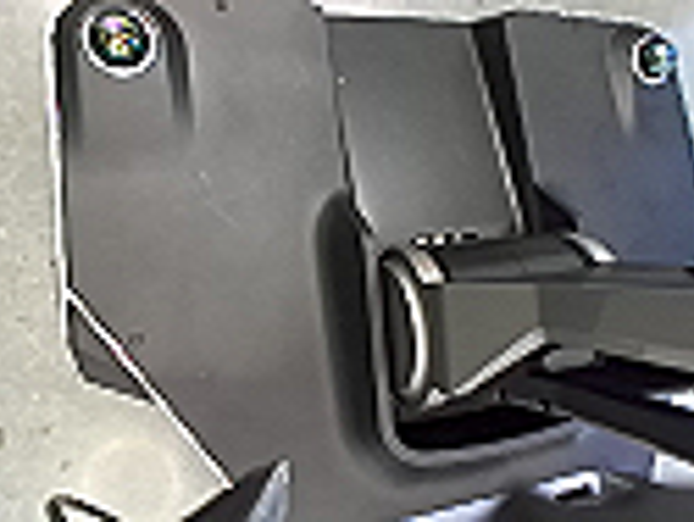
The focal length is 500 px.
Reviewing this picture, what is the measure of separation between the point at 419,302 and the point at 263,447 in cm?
16.3

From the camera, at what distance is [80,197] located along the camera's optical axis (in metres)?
0.379

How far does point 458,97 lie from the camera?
1.752 ft

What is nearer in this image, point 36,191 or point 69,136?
point 69,136

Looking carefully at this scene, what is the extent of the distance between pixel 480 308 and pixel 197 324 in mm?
212

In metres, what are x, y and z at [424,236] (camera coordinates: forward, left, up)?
(0.485, -0.075, 0.024)

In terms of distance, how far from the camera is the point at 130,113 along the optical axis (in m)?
0.395

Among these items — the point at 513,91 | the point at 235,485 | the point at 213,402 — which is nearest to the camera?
the point at 235,485

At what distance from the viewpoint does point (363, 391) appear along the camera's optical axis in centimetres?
39.5

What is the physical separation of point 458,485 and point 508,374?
169mm

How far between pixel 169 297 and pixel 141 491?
1.347ft

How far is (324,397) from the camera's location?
398 mm

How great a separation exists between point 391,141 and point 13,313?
51.2 centimetres

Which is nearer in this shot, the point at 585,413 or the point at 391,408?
the point at 585,413

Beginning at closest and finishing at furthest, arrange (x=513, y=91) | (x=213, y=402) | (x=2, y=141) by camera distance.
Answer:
(x=213, y=402)
(x=513, y=91)
(x=2, y=141)

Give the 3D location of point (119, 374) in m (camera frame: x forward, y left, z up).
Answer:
(0.426, 0.191, -0.096)

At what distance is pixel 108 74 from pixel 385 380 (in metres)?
0.318

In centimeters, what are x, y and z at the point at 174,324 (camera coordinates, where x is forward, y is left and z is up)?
(38.3, 13.0, -4.8)

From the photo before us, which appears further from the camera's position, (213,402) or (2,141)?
(2,141)

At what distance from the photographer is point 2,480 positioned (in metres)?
0.624

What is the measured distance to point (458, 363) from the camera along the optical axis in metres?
0.326

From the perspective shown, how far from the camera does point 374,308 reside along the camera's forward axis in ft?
1.264

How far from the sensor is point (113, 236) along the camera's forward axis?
382 mm
